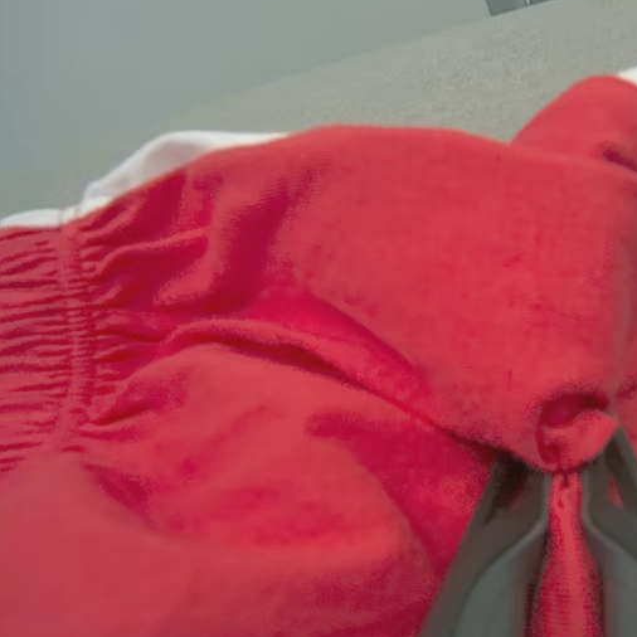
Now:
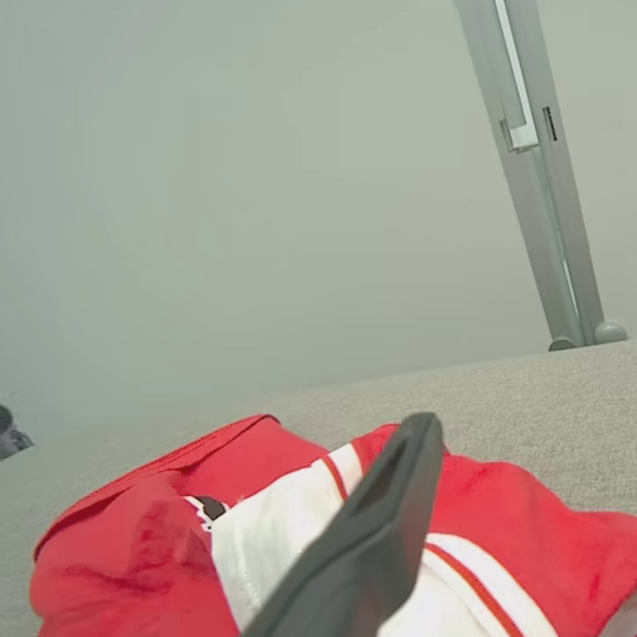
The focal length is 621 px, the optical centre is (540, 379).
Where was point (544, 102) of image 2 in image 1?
out of view
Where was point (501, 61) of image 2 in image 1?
out of view
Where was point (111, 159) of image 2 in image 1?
out of view
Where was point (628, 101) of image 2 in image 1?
out of view
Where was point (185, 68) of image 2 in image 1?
out of view
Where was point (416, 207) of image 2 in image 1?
out of view
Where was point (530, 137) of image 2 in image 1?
out of view
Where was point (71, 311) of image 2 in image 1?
out of view
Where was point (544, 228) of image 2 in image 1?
out of view
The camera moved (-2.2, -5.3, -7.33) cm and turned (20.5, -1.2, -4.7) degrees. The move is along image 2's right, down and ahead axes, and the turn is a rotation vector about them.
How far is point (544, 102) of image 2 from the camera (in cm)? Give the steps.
Match in image 1: out of view, so can't triangulate
Estimated depth ≈ 63.1 cm
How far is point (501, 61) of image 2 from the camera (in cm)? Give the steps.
Match in image 1: out of view, so can't triangulate
Estimated depth ≈ 61.4 cm
